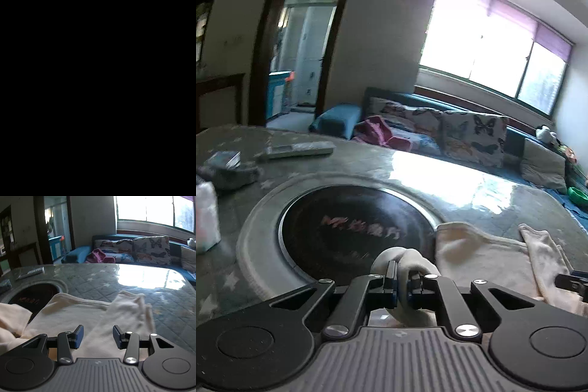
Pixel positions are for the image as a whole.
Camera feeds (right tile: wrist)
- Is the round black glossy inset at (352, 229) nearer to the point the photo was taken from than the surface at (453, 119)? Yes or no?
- yes
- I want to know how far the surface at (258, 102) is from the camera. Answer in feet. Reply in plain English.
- Looks like 6.4 feet.
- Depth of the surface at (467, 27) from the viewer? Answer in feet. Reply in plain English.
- Depth: 6.8 feet.
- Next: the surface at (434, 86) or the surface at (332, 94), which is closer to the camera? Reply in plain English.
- It looks like the surface at (332, 94) is nearer.
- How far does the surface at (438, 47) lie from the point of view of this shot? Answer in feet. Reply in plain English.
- The depth is 7.4 feet.
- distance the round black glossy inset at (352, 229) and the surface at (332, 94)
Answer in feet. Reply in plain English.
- Estimated: 6.2 feet.
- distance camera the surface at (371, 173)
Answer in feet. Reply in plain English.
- I'd estimate 1.6 feet.
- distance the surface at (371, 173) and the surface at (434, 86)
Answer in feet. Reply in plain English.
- Best guess: 7.7 feet.
